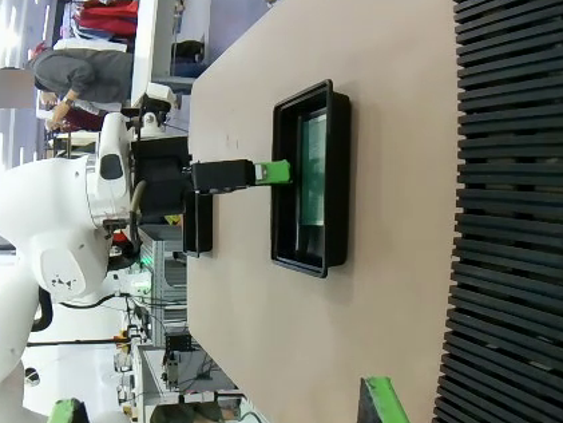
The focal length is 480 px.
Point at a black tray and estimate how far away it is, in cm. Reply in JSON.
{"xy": [312, 121], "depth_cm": 52.6}
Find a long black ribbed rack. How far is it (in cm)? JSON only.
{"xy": [558, 374], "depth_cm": 22.2}
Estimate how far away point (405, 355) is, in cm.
38.2
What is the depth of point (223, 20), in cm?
395.9
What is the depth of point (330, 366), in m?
0.505
